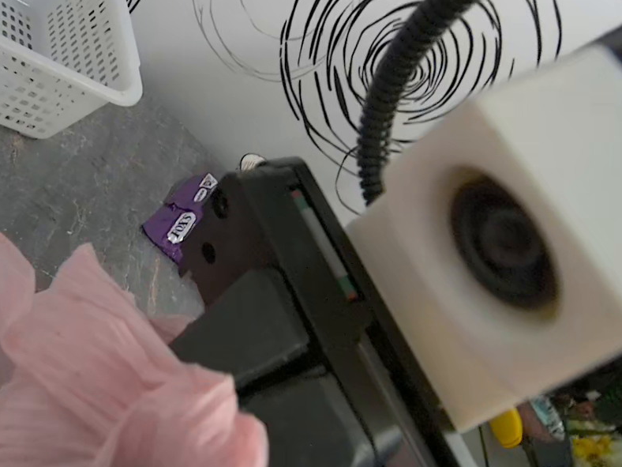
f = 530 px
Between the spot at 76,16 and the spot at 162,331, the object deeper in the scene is the spot at 76,16.
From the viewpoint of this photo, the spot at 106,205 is 484 mm away.
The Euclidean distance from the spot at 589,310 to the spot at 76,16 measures 549 mm.
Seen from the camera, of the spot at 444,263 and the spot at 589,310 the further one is the spot at 444,263.
